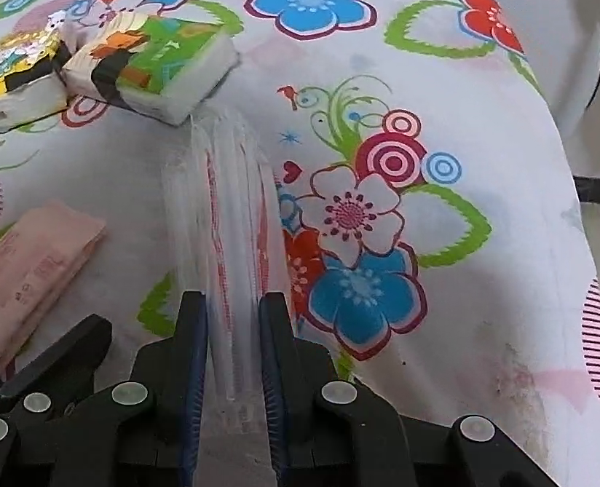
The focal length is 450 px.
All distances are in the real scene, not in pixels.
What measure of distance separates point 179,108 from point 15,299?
0.106 metres

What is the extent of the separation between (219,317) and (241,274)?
0.015m

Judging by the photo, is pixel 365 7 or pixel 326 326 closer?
pixel 326 326

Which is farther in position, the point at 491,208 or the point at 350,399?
the point at 491,208

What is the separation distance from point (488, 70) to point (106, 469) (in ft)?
0.764

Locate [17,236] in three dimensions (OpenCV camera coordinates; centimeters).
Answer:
(-11.3, -0.1, 15.5)

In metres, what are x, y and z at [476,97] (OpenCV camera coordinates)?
(0.088, -0.068, 0.198)

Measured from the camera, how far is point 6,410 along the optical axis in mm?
86

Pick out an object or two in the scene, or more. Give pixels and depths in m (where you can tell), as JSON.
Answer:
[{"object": "clear pack", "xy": [229, 220]}, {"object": "floral tabletop", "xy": [437, 37], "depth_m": 0.224}]

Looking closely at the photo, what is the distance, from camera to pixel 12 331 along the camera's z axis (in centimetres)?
13.3

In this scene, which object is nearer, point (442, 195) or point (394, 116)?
point (442, 195)

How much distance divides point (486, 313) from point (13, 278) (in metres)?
0.171

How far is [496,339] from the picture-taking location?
0.455 feet

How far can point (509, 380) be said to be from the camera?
13.1cm

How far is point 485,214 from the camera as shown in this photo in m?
0.164

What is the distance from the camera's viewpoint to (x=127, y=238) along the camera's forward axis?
6.43 inches

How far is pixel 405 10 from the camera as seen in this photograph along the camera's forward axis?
0.239m

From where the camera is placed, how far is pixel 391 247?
0.158 m
